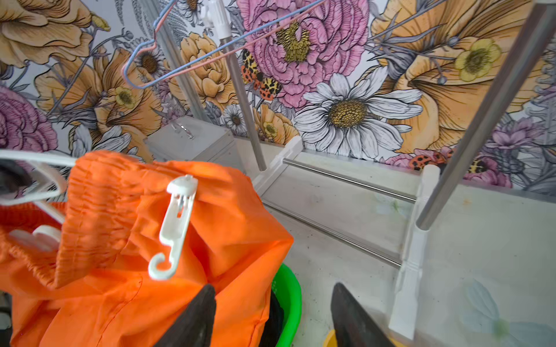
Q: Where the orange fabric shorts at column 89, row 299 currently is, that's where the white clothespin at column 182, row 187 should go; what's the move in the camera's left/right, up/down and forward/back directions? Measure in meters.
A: left 0.168, then down 0.134, then forward 0.111
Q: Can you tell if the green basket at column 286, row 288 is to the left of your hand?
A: no
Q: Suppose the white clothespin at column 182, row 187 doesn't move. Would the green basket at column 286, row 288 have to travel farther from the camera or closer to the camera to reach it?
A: closer
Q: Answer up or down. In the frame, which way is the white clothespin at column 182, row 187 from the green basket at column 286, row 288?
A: up
